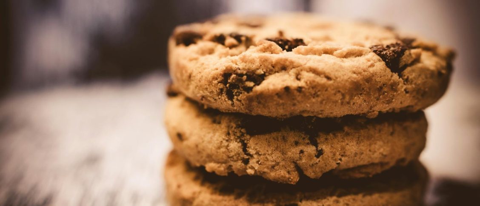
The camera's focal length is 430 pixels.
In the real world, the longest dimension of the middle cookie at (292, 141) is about 6cm.
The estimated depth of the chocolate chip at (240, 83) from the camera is 9cm.
